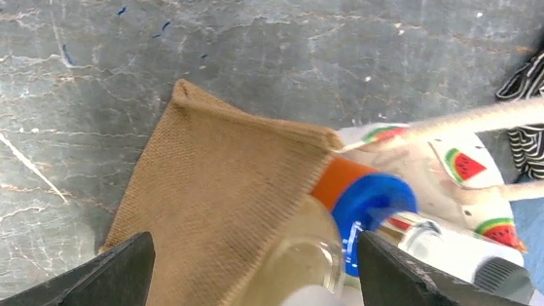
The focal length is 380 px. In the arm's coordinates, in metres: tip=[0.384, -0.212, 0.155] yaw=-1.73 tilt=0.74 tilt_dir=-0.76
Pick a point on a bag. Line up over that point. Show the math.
Bag: at (221, 175)
Where the gripper would land: (249, 236)
Offset right in the image: about 0.007 m (measured in the arm's xy plane; from this camera angle, the point appears left of the landing spot)
Offset up in the image: about 0.014 m
Image right, in the arm's axes = (cos(yaw), sin(yaw)) = (cos(-1.73), sin(-1.73)) = (-0.159, -0.987)
Image up, in the arm's axes = (-sin(yaw), cos(yaw)) = (0.987, -0.159)
Move = offset right * image right + offset up * image up = 0.007 * (-0.159, -0.987) + 0.014 * (0.987, -0.159) = (0.013, -0.009) m
Goal = tip + move = (0.384, -0.212) + (0.013, -0.009) = (0.397, -0.221) m
Length of the move = sqrt(0.013^2 + (-0.009)^2) = 0.016 m
Lined up before the move (within 0.02 m)? 0.016 < 0.02, so yes
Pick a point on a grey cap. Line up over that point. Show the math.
Grey cap: at (504, 279)
Where the gripper would land: (249, 236)
Offset right in the image: about 0.123 m
Offset up in the image: about -0.035 m
Image right, in the arm's axes = (cos(yaw), sin(yaw)) = (cos(-1.73), sin(-1.73)) = (-0.159, -0.987)
Image up, in the arm's axes = (-sin(yaw), cos(yaw)) = (0.987, -0.159)
Move = offset right * image right + offset up * image up = 0.123 * (-0.159, -0.987) + (-0.035) * (0.987, -0.159) = (-0.054, -0.116) m
Goal = tip + move = (0.384, -0.212) + (-0.054, -0.116) = (0.330, -0.328) m
Length of the move = sqrt((-0.054)^2 + (-0.116)^2) = 0.128 m
Lined up before the move (within 0.02 m)? 0.128 >= 0.02, so no
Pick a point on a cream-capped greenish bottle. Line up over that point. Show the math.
Cream-capped greenish bottle: at (306, 256)
Where the gripper would land: (249, 236)
Offset right in the image: about 0.020 m
Offset up in the image: about -0.009 m
Image right, in the arm's axes = (cos(yaw), sin(yaw)) = (cos(-1.73), sin(-1.73)) = (-0.159, -0.987)
Image up, in the arm's axes = (-sin(yaw), cos(yaw)) = (0.987, -0.159)
Move = offset right * image right + offset up * image up = 0.020 * (-0.159, -0.987) + (-0.009) * (0.987, -0.159) = (-0.012, -0.018) m
Goal = tip + move = (0.384, -0.212) + (-0.012, -0.018) = (0.372, -0.230) m
Length of the move = sqrt((-0.012)^2 + (-0.018)^2) = 0.022 m
Lined up before the move (within 0.02 m)? 0.022 >= 0.02, so no
